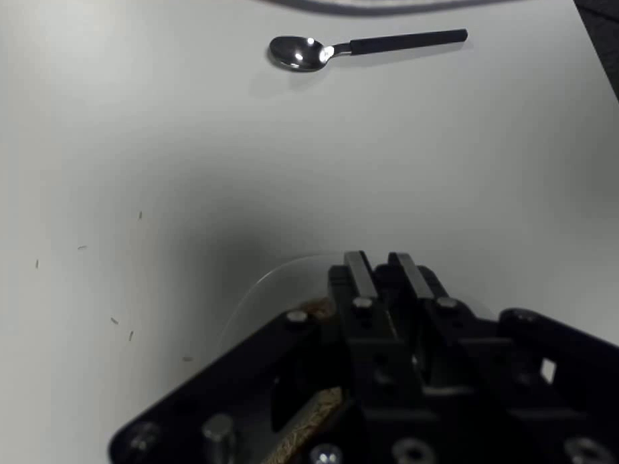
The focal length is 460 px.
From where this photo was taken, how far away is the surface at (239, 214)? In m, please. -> Approximately 0.391 m.
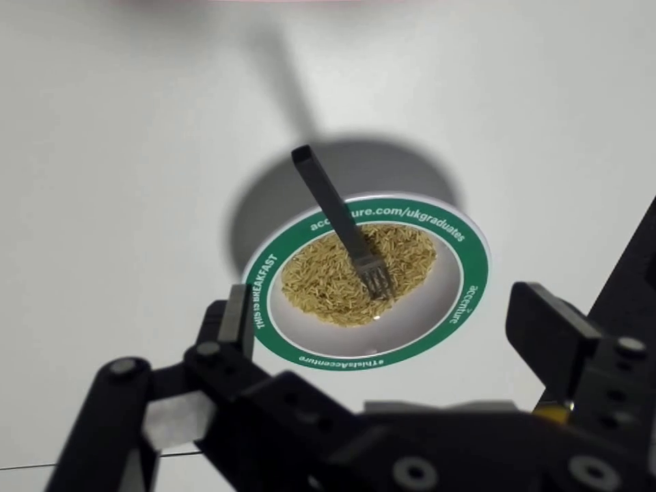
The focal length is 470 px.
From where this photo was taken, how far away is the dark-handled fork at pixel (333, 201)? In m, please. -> Approximately 0.231 m.
